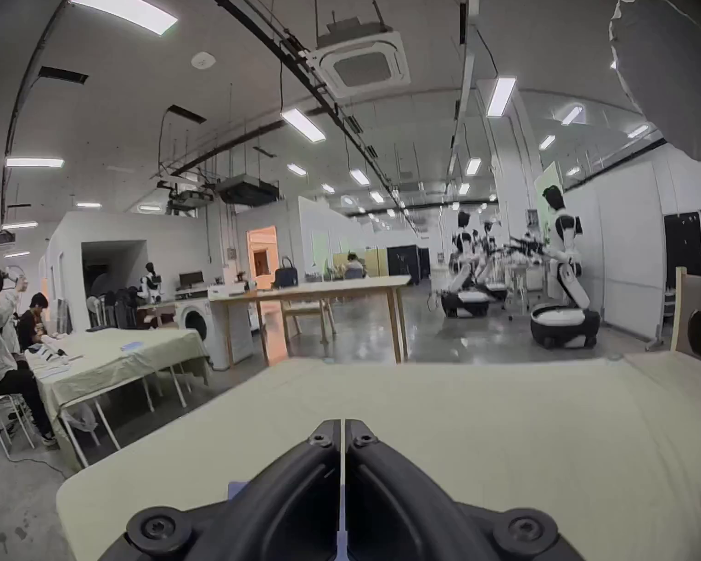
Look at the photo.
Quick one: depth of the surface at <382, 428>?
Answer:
0.60 m.
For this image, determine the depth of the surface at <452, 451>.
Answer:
0.47 m.
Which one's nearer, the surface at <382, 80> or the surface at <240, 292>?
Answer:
The surface at <240, 292>.
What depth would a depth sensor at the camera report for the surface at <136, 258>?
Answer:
5.51 m.
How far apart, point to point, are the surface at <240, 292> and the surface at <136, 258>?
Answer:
5.79 m.
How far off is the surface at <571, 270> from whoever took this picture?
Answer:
1.89 m.
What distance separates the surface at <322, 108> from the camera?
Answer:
3.89 m.
